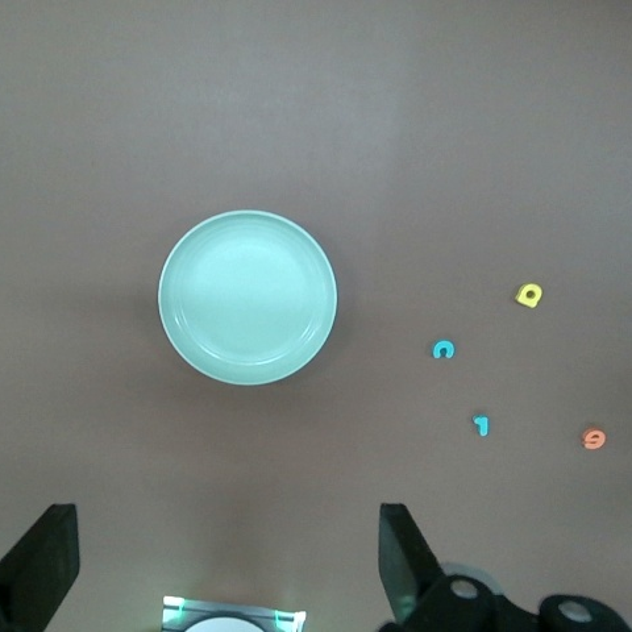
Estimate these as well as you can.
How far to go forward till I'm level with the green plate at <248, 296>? 43.0 cm more.
